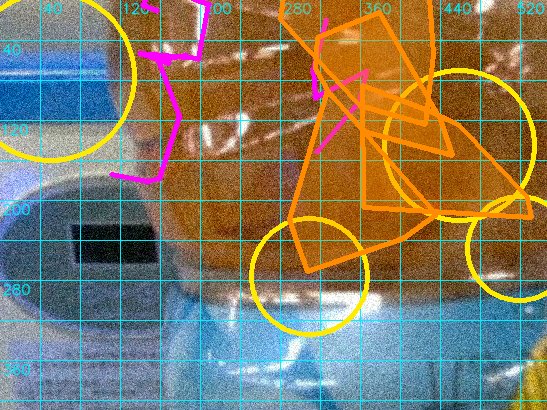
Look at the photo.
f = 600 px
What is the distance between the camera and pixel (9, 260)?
273 millimetres
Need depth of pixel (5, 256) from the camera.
273 millimetres
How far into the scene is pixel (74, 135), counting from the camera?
253 millimetres
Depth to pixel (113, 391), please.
289 millimetres
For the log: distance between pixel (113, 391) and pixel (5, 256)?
78 millimetres
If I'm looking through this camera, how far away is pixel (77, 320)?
278 millimetres
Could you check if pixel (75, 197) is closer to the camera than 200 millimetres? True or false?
False
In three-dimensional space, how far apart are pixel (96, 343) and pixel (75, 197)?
68 millimetres
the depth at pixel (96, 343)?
280 millimetres
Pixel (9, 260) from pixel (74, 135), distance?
65 millimetres
